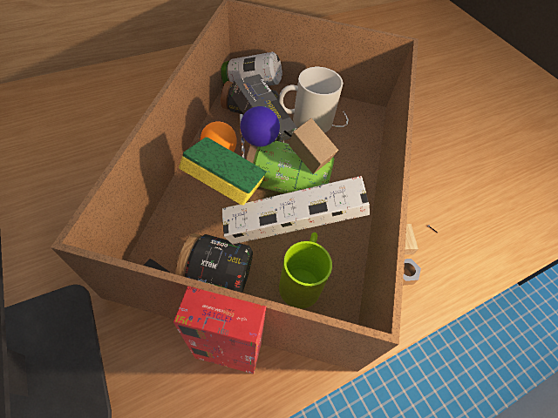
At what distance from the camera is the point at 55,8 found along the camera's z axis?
729 mm

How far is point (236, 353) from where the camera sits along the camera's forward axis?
41.6 centimetres

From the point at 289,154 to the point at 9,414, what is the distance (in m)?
0.502

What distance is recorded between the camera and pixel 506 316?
1231mm

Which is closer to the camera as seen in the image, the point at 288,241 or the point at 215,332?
the point at 215,332

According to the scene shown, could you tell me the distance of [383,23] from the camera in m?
1.052

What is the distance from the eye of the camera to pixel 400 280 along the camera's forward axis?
0.416 meters

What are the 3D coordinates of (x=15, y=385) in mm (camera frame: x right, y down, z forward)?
(-326, 218, 442)

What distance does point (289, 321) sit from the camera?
40.7 cm

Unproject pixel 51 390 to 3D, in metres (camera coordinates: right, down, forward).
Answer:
(-0.297, 0.238, 0.467)

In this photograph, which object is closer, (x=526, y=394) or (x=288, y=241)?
(x=288, y=241)

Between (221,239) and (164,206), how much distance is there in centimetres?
17.1

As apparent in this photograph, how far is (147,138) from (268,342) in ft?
1.163

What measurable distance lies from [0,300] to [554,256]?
88.0 centimetres

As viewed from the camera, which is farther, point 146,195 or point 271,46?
point 271,46

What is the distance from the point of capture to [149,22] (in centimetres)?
83.5

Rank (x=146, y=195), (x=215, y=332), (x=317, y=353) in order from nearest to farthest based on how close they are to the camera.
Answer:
(x=215, y=332) → (x=317, y=353) → (x=146, y=195)

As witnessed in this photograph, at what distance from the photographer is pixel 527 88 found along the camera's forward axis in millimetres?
927

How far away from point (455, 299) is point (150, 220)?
534mm

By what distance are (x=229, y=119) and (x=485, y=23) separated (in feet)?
2.865

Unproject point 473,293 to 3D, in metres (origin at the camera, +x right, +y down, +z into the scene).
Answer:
(0.327, 0.141, 0.599)

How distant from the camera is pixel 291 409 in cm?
48.4

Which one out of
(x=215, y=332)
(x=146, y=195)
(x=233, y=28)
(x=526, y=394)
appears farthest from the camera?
(x=526, y=394)
